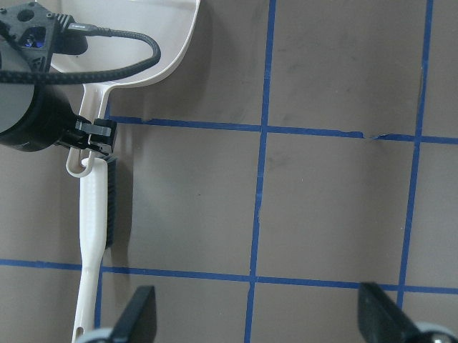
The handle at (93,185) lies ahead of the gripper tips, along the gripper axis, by 30.7 centimeters.
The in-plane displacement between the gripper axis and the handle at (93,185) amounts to 20.6 centimeters to the left and 1.0 centimeters up.
